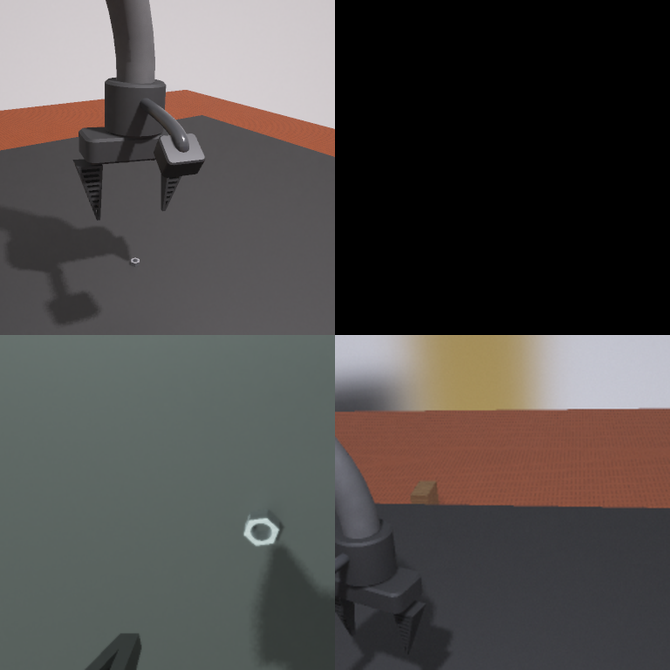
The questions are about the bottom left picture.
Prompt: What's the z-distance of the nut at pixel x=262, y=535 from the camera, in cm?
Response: That's 28.0 centimeters.

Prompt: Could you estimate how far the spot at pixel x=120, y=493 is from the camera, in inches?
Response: Looks like 11.2 inches.

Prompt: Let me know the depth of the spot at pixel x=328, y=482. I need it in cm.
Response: I'd say 26.3 centimeters.

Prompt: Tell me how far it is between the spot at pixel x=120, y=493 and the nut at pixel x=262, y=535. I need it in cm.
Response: Close to 6.0 centimeters.

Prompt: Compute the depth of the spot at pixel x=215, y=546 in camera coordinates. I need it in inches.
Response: The depth is 11.5 inches.

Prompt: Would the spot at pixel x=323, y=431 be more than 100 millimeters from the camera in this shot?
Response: yes

